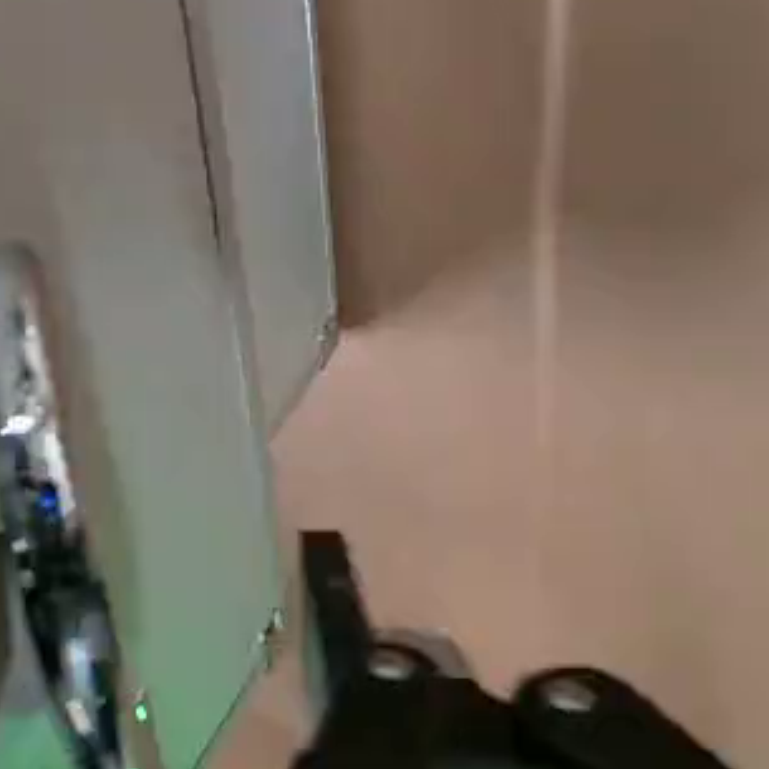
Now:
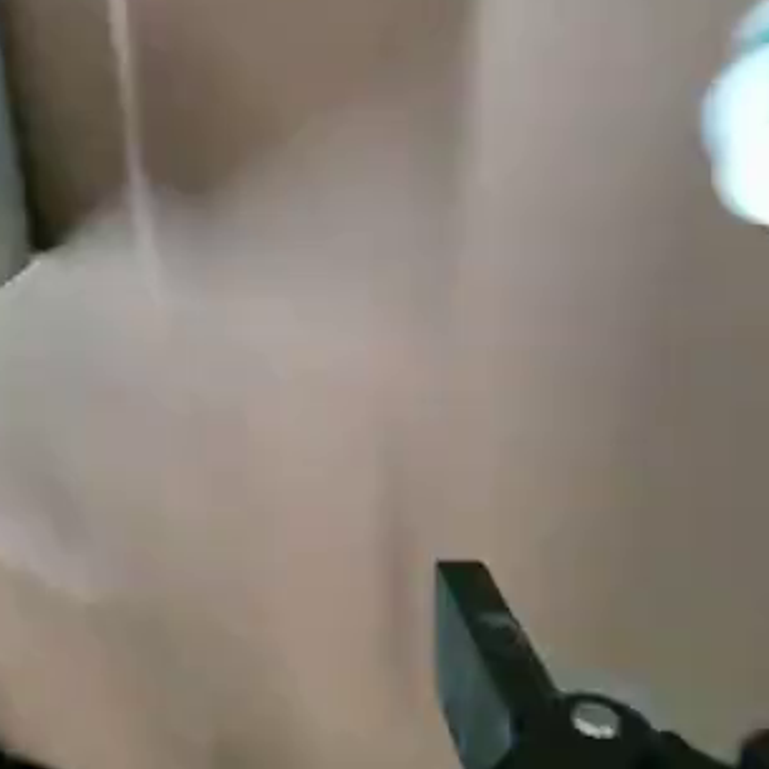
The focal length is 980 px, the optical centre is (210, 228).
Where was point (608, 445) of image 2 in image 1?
out of view
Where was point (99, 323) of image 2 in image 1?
[441, 424]
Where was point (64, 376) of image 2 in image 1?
[364, 488]
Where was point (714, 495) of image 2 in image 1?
out of view
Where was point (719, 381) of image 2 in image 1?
out of view
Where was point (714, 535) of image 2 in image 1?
out of view
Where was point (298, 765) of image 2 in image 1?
out of view
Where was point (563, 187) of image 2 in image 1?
out of view
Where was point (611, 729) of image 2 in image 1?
on the gripper
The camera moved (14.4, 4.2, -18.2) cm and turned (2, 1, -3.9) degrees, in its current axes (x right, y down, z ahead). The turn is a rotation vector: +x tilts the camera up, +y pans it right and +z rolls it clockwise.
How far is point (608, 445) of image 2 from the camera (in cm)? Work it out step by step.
Match in image 1: out of view, so can't triangulate
Depth by eye ≈ 41.6 cm
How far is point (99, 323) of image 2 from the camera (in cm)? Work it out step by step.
Match in image 1: (441, 424)
Lens distortion: small
Corrected for the turn = (441, 424) rotated by (-2, -1, 3.9) degrees = (410, 474)
Disparity in x = 410 - 99 = 311 px
Pixels from centre = 410 - 210 = 200 px
Depth = (focal length * move right - pixels from centre * move ahead) / disparity = (980 * 14.4 - 200 * (-18.2)) / 311 = (14112 - (-3640)) / 311 = 17752 / 311 = 57.1 cm
